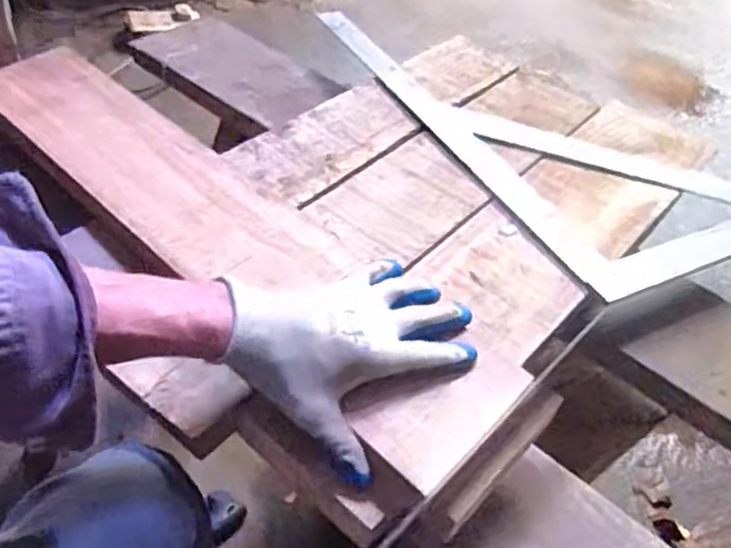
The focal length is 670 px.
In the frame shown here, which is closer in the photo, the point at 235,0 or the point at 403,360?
the point at 403,360

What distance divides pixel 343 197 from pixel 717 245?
0.389 metres

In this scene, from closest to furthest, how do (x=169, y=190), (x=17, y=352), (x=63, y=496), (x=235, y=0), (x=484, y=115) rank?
(x=17, y=352) → (x=63, y=496) → (x=169, y=190) → (x=484, y=115) → (x=235, y=0)

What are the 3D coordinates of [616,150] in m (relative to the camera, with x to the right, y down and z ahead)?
(0.300, -0.148, 0.818)

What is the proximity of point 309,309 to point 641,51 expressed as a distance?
6.681 feet

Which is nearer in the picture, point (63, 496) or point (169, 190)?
point (63, 496)

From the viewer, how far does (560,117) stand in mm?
862

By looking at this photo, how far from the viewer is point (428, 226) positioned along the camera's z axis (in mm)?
679

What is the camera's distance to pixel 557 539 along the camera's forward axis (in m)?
0.501

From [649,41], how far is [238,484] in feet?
6.263

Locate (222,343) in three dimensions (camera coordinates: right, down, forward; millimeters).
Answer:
(-91, 45, 423)

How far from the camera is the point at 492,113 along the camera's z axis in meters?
0.839

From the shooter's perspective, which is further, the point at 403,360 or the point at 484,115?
the point at 484,115

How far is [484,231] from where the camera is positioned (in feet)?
2.227

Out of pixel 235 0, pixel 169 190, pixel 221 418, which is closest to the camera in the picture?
pixel 221 418

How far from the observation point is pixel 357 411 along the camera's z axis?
1.550ft

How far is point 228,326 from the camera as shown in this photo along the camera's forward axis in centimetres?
42.5

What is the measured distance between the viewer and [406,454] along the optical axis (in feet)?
1.515

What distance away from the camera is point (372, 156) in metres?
0.745

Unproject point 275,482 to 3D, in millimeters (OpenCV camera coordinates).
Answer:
(-136, 313, 999)

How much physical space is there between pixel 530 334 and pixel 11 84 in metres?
0.599

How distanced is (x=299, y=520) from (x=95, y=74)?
25.42 inches

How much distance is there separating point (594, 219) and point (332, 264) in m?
0.312
